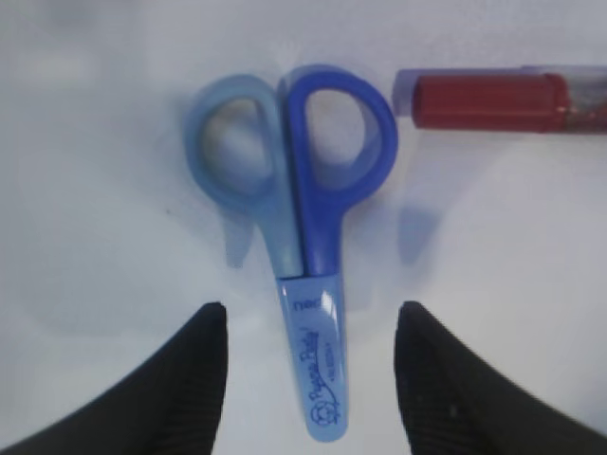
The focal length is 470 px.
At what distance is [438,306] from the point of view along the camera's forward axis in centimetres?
14.4

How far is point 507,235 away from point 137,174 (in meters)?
0.104

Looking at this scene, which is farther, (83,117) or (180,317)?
(180,317)

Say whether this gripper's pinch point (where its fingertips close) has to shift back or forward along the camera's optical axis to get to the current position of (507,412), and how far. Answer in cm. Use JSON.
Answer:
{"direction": "back", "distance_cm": 4.8}

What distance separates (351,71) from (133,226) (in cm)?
7.3

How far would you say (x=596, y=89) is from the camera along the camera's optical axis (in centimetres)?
10.8

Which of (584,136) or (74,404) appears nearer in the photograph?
(584,136)

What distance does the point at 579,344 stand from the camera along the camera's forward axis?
0.150m

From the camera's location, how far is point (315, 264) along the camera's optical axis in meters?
0.128

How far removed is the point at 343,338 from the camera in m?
0.143

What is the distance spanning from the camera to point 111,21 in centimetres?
10.9

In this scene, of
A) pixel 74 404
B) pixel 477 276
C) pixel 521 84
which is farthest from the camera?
pixel 74 404

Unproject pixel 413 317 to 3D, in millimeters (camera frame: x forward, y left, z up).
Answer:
(107, -25, -24)

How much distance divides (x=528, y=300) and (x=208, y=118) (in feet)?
0.355

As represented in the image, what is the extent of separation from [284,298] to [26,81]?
3.39 inches

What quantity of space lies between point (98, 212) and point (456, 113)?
97 millimetres

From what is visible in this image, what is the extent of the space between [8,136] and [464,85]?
0.113m

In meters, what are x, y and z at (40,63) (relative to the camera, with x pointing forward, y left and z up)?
(0.113, 0.063, 0.036)

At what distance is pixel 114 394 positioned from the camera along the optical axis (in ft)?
0.254

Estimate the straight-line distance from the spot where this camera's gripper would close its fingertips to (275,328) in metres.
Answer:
0.029

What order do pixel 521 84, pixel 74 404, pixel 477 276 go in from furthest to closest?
pixel 74 404, pixel 477 276, pixel 521 84

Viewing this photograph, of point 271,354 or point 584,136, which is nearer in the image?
point 584,136

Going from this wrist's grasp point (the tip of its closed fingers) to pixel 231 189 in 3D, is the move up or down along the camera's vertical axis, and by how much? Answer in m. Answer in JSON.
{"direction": "up", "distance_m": 0.038}

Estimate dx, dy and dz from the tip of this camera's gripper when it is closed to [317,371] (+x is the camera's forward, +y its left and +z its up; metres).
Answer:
(0.025, -0.002, -0.018)

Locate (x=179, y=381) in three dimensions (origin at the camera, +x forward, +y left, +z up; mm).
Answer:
(82, 22, -30)

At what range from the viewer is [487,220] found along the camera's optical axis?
0.131m

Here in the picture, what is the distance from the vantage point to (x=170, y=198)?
128mm
